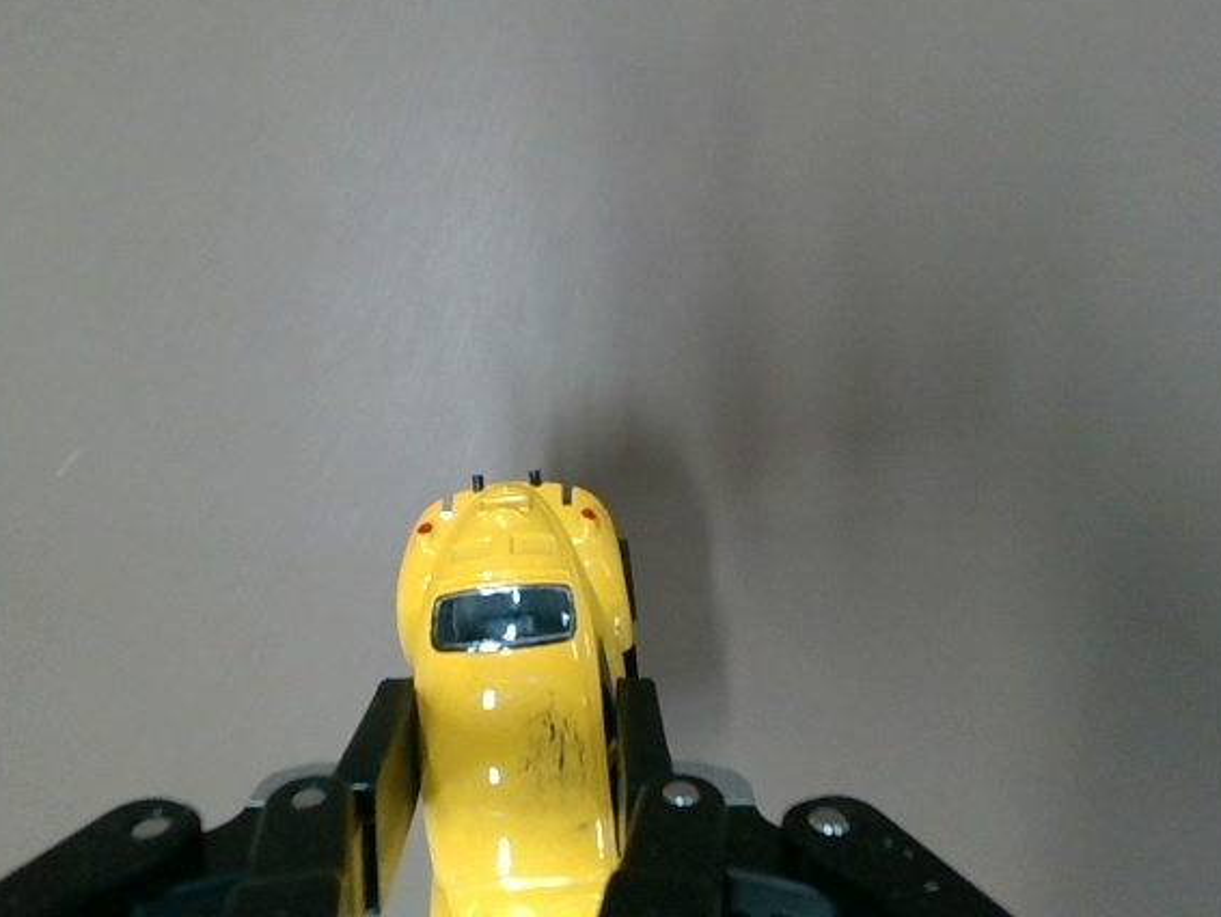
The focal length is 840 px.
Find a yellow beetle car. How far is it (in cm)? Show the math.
Location: (514, 603)
Edge pixels: (417, 695), (611, 695)
Span in pixels = 611 - 417 = 194 px
Actual span: about 3.3 cm
Distance from the camera = focal length * actual span / span in pixels = 840 * 3.3 / 194 = 14.3 cm
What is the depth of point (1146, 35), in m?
0.225
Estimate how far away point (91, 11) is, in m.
0.249
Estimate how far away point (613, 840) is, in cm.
13.7
